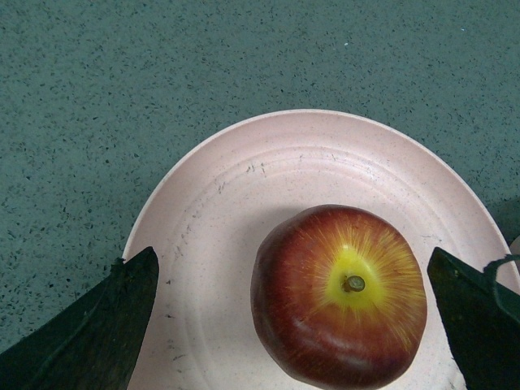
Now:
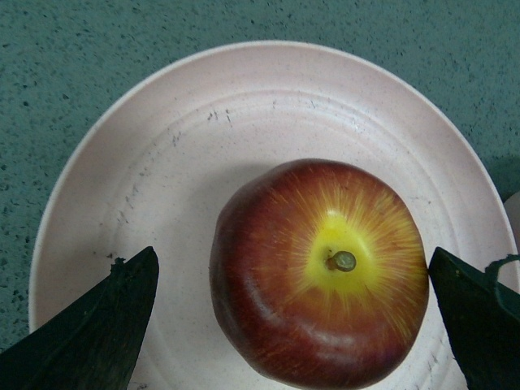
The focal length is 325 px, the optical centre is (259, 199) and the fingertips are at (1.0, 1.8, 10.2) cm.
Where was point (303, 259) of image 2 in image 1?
[324, 281]
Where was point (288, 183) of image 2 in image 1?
[311, 223]
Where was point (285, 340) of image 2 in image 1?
[311, 342]
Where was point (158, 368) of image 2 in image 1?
[205, 379]
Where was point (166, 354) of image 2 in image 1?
[212, 367]
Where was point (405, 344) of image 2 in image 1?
[406, 350]
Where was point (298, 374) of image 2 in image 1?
[321, 371]
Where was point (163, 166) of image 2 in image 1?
[211, 209]
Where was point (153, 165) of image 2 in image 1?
[203, 209]
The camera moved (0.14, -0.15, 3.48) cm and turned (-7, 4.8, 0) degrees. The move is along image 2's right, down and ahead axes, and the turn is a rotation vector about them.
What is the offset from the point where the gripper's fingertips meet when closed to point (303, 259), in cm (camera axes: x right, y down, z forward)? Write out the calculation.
Same point in image 1: (324, 281)
Lens distortion: small
Corrected for the turn = (324, 281) rotated by (7, -4.8, 0) degrees = (295, 239)
Disparity in y = 239 - 259 = -20 px
Pixels from centre = 239 - 199 = 40 px
Depth = (focal length * move down - pixels from centre * move ahead) / disparity = (325 * (-0.15) - 40 * 3.48) / (-20) = (-48.75 - 139.2) / (-20) = -187.95 / (-20) = 9.4 cm
Right of the camera = (x - centre x) * depth / focal length = (303 - 259) * 9.4 / 325 = 1.3 cm
Down from the camera = (y - centre y) * depth / focal length = (259 - 199) * 9.4 / 325 = 1.7 cm
Offset = (right, down, depth) - fingertips = (1.3, 1.7, 9.4) - (1.0, 1.8, 10.2) = (0.3, -0.1, -0.8) cm
Between the fingers? yes
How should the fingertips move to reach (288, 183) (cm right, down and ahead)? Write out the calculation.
Same point in image 1: (311, 223)
Lens distortion: small
Corrected for the turn = (311, 223) rotated by (7, -4.8, 0) degrees = (283, 183)
Disparity in x = 283 - 288 = -5 px, too small to triangulate
Depth by eye ≈ 10.2 cm
Right of the camera = (x - centre x) * depth / focal length = (288 - 259) * 10.2 / 325 = 0.9 cm
Down from the camera = (y - centre y) * depth / focal length = (183 - 199) * 10.2 / 325 = -0.5 cm
Offset = (right, down, depth) - fingertips = (0.9, -0.5, 10.2) - (1.0, 1.8, 10.2) = (-0.1, -2.3, 0.0) cm
Between the fingers? no
